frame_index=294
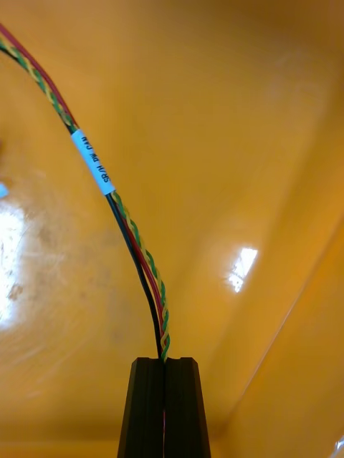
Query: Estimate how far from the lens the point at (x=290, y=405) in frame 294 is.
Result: Somewhere near 181 millimetres.
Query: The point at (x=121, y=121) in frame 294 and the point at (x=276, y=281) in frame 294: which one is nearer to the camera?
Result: I'd say the point at (x=121, y=121) in frame 294.
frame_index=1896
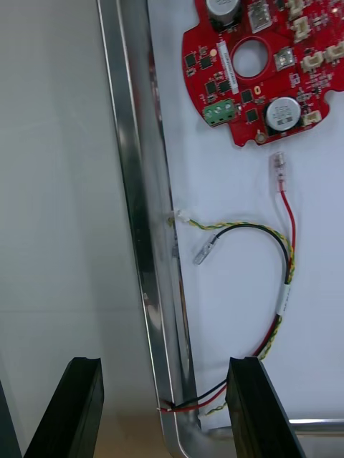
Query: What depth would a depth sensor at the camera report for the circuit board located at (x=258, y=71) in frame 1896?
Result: Looks like 154 millimetres.
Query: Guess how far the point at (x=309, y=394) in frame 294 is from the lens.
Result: Looks like 171 millimetres.
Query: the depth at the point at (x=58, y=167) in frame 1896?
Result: Close to 184 millimetres.
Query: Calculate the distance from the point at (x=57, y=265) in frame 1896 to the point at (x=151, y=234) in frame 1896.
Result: Estimated: 87 millimetres.
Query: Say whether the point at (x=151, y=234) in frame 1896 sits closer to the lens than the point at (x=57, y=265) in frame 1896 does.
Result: Yes
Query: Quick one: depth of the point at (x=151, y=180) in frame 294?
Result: It's roughly 136 millimetres from the lens.
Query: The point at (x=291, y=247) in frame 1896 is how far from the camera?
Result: About 179 millimetres from the camera.
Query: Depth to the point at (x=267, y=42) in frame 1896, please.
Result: 146 millimetres or so.
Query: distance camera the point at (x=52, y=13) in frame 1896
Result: 162 millimetres or so.
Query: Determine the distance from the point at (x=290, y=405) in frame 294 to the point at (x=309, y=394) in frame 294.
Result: roughly 17 millimetres
